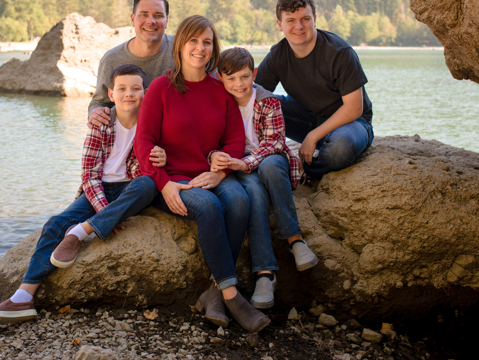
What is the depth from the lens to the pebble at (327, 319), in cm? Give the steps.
Opposite edges: (318, 317), (337, 323)
Real size across the view: about 13.0 cm
Size in pixels = sqrt((337 - 318)^2 + (323 - 317)^2) = 20 px
Focal length: about 500 px
Depth = focal length * real size / size in pixels = 500 * 13.0 / 20 = 325.0 cm
